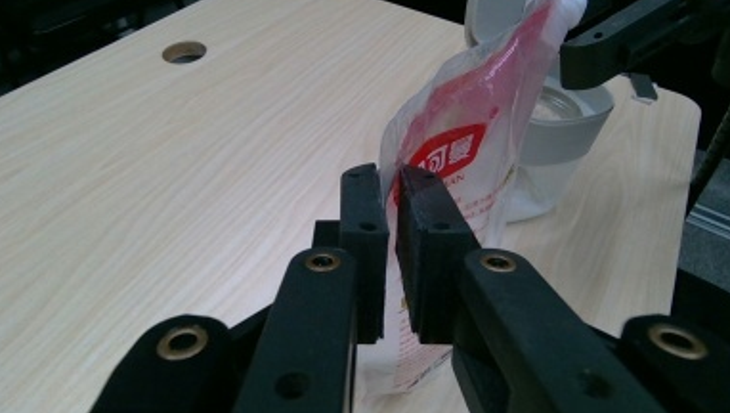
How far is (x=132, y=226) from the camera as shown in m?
0.312

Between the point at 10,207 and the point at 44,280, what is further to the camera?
the point at 10,207

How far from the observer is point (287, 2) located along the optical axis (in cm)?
55.6

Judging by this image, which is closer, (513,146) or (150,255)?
(513,146)

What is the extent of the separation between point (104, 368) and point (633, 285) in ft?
1.159

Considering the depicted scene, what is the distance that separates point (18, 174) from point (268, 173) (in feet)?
0.681

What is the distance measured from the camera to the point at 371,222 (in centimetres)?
8.7

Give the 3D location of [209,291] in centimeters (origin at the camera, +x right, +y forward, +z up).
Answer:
(-10.5, 28.0, -5.8)

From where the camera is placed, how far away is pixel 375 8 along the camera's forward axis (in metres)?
0.554

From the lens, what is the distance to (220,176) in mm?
348

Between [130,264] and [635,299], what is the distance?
0.355 m

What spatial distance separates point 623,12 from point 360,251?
5.84 inches

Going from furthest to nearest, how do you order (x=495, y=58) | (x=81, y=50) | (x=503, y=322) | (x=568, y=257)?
1. (x=81, y=50)
2. (x=568, y=257)
3. (x=495, y=58)
4. (x=503, y=322)

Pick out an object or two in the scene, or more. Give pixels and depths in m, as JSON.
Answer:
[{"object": "pouch", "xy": [463, 152], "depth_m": 0.124}, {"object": "grey collar", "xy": [558, 130], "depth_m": 0.254}]

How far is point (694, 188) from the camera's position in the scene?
0.367 metres

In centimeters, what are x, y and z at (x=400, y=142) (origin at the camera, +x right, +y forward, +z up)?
(0.9, 11.2, 1.7)

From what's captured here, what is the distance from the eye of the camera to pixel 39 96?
1.338 ft

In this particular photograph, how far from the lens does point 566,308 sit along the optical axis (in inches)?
2.51
